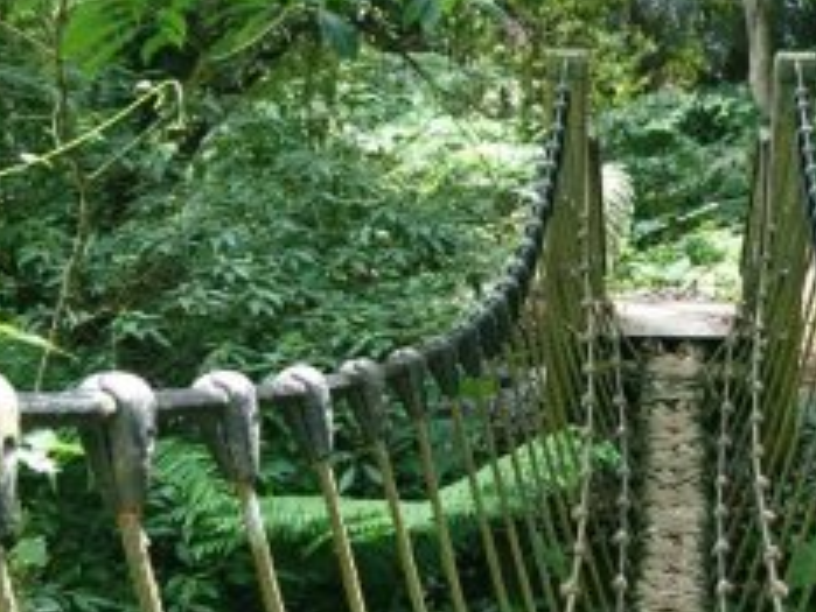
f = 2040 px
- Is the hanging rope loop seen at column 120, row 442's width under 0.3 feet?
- yes
